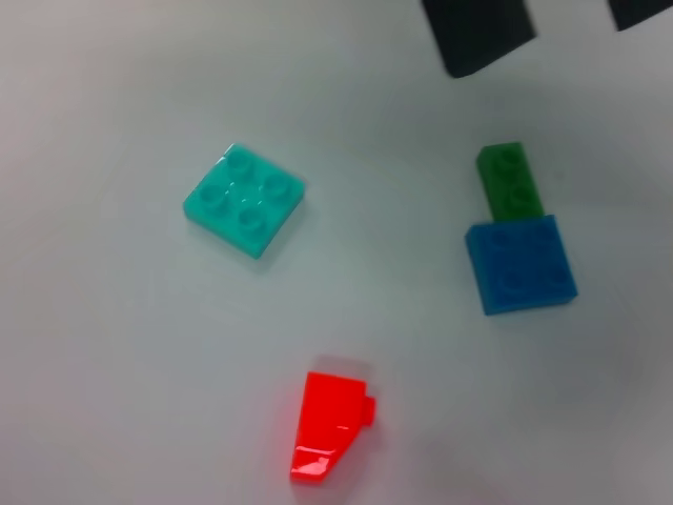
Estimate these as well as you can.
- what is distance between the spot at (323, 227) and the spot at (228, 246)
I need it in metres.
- 0.035 m
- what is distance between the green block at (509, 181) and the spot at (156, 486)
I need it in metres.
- 0.158 m
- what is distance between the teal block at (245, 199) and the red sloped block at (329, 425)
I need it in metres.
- 0.083 m
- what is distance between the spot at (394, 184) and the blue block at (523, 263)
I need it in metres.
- 0.056 m
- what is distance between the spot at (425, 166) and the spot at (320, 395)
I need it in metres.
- 0.100 m
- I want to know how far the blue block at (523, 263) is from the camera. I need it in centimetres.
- 22.4 cm
